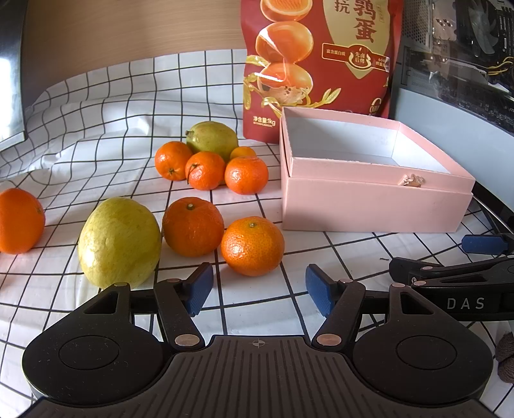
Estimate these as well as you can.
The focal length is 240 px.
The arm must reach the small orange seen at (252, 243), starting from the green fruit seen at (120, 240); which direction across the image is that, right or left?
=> right
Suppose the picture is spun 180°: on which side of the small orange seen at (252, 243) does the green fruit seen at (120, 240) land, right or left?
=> right
